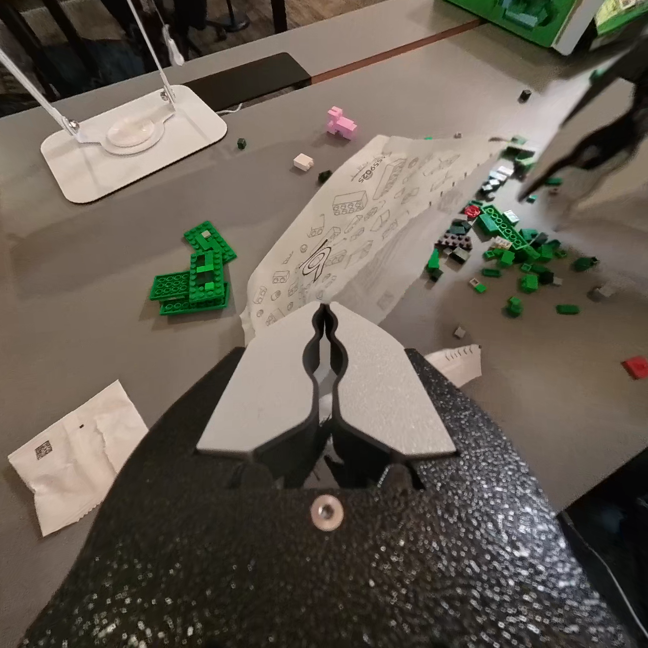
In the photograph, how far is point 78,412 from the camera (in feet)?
0.756

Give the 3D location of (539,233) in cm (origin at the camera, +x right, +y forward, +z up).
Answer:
(23.3, 29.4, 9.8)

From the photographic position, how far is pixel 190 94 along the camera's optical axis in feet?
1.367

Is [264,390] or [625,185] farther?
[625,185]

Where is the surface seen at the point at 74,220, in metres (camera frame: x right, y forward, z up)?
(-0.299, 0.326, 0.123)

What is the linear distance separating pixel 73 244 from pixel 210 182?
171 millimetres

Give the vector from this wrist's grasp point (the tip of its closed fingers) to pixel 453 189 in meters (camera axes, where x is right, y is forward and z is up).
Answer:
(0.061, -0.015, 0.054)

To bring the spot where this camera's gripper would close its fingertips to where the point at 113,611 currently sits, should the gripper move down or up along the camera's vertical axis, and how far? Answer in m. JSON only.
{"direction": "down", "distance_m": 0.050}

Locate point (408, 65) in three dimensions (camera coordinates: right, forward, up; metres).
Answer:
(0.135, 0.433, 0.411)

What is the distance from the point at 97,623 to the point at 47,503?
25.9 cm

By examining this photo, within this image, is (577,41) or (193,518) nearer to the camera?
(193,518)

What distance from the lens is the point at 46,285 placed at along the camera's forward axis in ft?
0.949

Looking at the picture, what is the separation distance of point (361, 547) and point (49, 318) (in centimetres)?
36.5

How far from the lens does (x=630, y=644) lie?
0.246 meters

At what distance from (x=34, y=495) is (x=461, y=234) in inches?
17.37

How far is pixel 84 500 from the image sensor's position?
20.5cm

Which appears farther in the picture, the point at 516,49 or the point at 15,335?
the point at 516,49

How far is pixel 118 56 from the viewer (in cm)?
142.5

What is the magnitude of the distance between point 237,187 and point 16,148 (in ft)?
1.115

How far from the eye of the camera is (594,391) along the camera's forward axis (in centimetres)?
22.7

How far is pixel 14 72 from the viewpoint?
0.296m

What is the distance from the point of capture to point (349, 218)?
179 mm

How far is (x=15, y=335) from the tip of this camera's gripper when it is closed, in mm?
327

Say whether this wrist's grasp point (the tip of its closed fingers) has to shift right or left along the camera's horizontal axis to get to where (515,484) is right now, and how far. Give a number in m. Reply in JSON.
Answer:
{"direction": "right", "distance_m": 0.040}

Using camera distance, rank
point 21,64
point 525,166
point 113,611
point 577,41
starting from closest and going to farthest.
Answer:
point 113,611, point 525,166, point 577,41, point 21,64

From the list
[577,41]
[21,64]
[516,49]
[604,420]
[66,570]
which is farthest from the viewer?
[21,64]

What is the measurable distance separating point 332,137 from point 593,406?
0.411m
